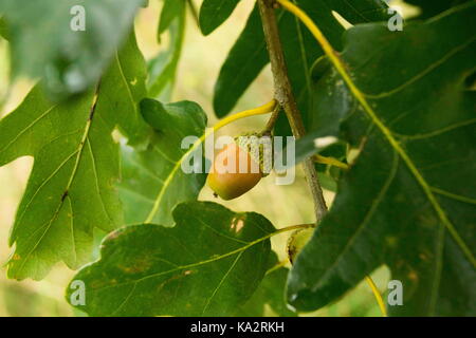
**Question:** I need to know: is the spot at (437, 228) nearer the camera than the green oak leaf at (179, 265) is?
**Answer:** yes

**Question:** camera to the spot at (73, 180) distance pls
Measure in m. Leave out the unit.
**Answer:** 0.314

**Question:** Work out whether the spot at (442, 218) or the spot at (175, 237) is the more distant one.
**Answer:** spot at (175, 237)

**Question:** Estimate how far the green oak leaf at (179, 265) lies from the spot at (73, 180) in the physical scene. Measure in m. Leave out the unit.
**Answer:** 0.051

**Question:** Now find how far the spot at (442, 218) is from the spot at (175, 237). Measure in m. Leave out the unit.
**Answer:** 0.082

